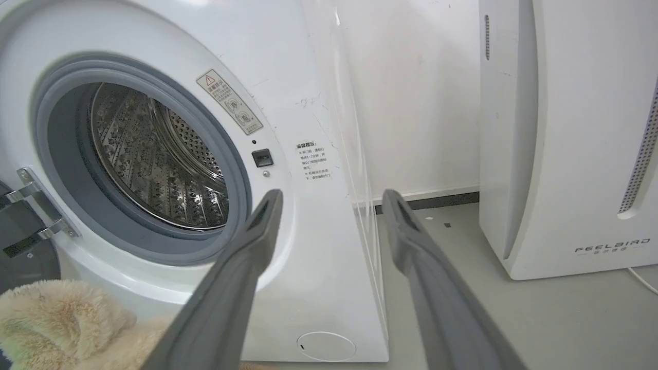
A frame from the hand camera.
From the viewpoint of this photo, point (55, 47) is twenty-eight centimetres away.
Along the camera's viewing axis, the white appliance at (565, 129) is thirty-eight centimetres out.
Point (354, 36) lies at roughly sixty-seven centimetres from the camera.
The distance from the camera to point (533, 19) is thirty-five centimetres.
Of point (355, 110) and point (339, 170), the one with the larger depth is point (355, 110).
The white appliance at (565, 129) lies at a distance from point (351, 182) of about thirty-five centimetres.
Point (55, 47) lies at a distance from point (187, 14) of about twenty centimetres.
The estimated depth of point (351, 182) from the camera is thirty-four centimetres.
